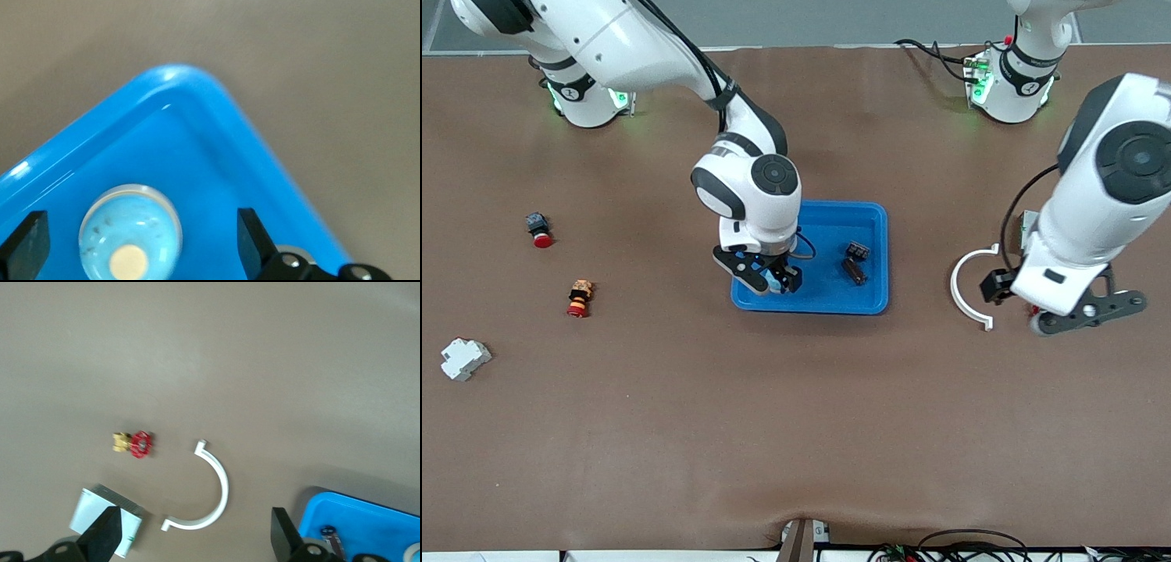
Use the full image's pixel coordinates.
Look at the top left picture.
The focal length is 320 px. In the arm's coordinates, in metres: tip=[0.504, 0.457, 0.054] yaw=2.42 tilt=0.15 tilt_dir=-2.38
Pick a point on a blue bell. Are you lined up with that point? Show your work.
Blue bell: at (130, 238)
Where the gripper would land: (145, 198)
Offset right in the picture ≈ -0.008 m
Offset up in the picture ≈ -0.020 m
Picture right, in the arm's axes = (cos(yaw), sin(yaw)) = (cos(2.42), sin(2.42)) = (-0.751, 0.661)
Picture up, in the arm's axes = (-sin(yaw), cos(yaw)) = (-0.661, -0.751)
Move = offset right · picture right + offset up · picture up = -0.008 · (-0.751, 0.661) + (-0.020) · (-0.661, -0.751) = (0.019, 0.010) m
Target = tip + move = (0.504, 0.457) + (0.019, 0.010) = (0.523, 0.467) m
Distance to move = √(0.019² + 0.010²) = 0.021 m
Lined up (within 0.02 m)? 0.021 ≥ 0.02, so no
